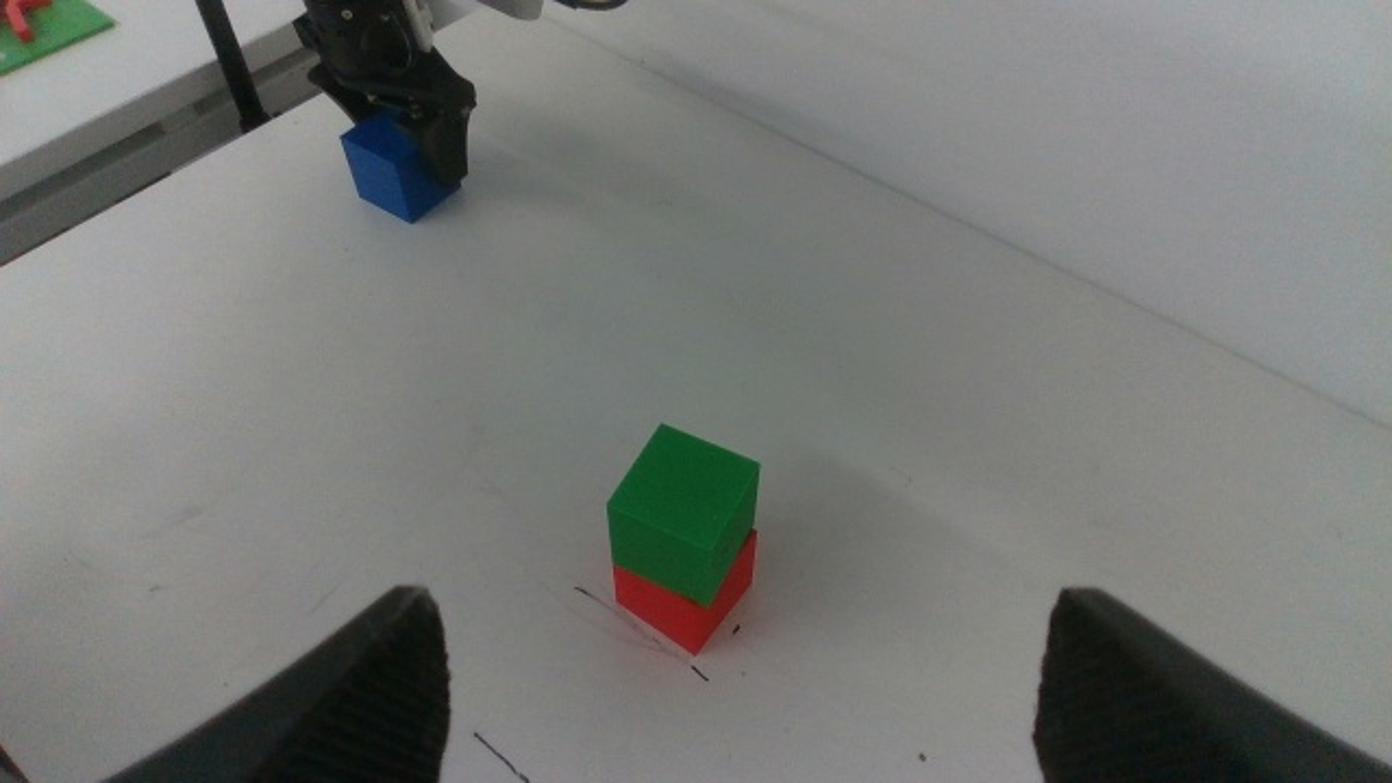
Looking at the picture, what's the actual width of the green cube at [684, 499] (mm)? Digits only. 60
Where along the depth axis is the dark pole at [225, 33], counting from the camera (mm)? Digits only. 770
